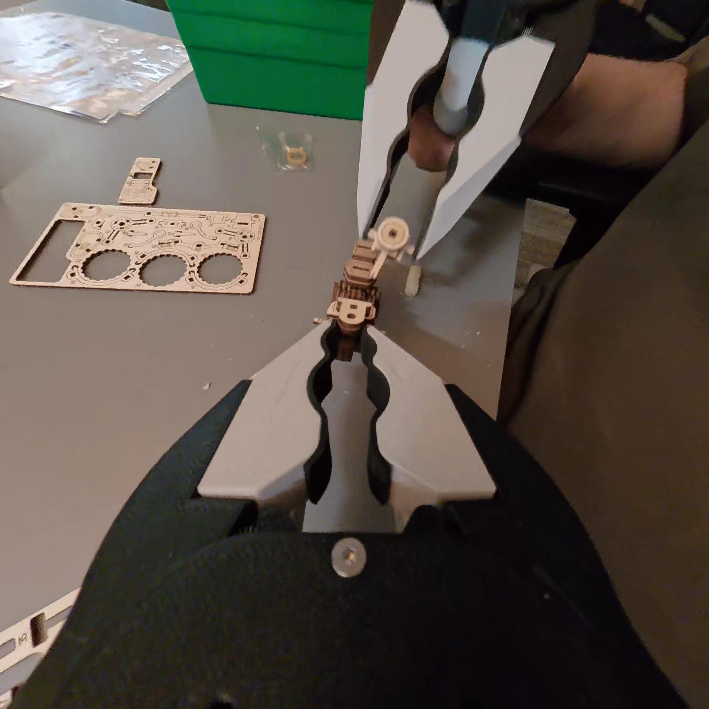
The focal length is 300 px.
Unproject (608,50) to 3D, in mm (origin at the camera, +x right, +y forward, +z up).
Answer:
(1112, 1301, 1332)

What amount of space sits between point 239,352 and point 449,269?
0.185m

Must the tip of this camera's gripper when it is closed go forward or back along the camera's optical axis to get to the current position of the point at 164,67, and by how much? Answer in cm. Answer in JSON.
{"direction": "forward", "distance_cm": 23.0}

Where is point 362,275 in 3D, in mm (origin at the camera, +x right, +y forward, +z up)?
(4, 139, 37)

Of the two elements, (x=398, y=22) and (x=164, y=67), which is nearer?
(x=398, y=22)

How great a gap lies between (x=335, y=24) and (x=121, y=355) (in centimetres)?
35.7

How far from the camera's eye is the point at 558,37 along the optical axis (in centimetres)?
12.6

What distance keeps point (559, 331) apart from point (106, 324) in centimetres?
31.7

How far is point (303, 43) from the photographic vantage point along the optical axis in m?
0.298

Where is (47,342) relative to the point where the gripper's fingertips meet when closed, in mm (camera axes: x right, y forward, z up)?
(-199, 41, -6)

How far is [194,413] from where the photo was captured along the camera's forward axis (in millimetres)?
181

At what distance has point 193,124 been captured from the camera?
12.89 inches

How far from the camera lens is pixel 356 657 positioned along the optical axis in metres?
0.040

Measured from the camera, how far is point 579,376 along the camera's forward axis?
194mm

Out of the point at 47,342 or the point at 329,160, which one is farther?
the point at 329,160

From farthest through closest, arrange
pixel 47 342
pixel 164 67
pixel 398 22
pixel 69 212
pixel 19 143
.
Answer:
pixel 164 67 → pixel 19 143 → pixel 69 212 → pixel 47 342 → pixel 398 22

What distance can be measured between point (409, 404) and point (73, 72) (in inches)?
22.18

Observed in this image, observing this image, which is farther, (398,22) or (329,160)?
(329,160)

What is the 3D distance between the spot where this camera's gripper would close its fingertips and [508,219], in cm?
24.3

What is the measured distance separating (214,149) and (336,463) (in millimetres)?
338

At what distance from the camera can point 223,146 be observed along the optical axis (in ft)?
1.029

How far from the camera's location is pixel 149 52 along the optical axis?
1.300ft

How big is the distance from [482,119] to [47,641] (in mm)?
291

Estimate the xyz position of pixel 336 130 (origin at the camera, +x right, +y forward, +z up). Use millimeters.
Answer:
(-21, 348, 262)

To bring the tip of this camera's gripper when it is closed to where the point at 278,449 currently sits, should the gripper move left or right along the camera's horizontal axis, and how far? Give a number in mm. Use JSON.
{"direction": "left", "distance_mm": 19}

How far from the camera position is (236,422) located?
0.265 ft

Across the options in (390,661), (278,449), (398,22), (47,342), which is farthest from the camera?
(47,342)
